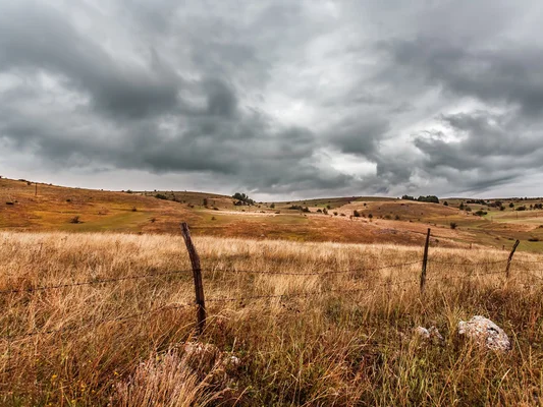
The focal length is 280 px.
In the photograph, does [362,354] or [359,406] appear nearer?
[359,406]

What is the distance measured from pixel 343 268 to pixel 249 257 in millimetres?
4707

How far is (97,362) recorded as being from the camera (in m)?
3.14

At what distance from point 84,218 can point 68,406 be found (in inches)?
1946

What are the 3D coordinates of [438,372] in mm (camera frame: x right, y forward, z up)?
(2085, 3417, -2117)

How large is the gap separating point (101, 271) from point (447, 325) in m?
9.40

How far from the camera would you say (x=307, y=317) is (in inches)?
200

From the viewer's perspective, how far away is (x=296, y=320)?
508cm

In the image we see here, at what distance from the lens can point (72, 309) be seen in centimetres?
471

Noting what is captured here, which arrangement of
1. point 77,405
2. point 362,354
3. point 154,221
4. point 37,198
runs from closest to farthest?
1. point 77,405
2. point 362,354
3. point 154,221
4. point 37,198

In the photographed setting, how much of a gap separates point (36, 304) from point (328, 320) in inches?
202

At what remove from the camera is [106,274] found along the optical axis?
8.75 metres

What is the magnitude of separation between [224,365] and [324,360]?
1.26 meters

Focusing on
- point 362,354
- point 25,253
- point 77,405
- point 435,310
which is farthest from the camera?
point 25,253

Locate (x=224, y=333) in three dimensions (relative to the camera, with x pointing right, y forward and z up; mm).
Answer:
(-711, 4360, -2002)

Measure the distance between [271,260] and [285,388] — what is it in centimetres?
1039

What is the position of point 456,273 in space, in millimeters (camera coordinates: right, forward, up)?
(7224, 10645, -2729)

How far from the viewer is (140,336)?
154 inches

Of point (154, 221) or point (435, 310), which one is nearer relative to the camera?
point (435, 310)

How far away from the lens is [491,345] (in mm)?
4102

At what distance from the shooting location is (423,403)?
3015 millimetres

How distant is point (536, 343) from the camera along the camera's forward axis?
4.46 metres
